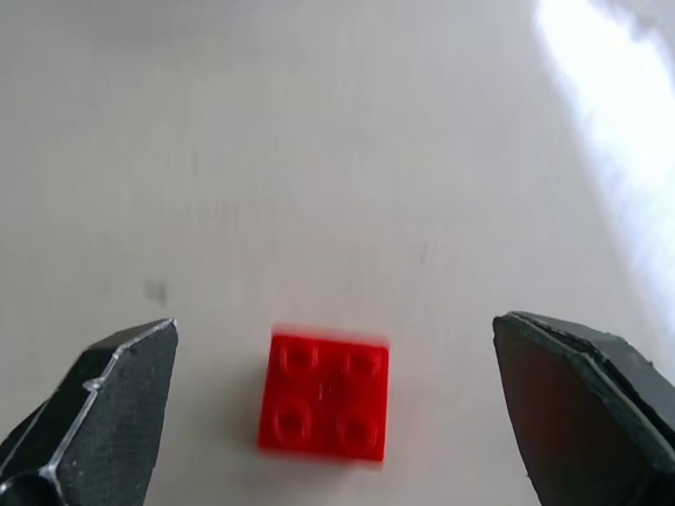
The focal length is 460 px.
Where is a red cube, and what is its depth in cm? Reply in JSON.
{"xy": [324, 407], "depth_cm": 11.7}
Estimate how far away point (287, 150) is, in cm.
18.5
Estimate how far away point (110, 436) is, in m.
0.069
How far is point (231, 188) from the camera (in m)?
0.177
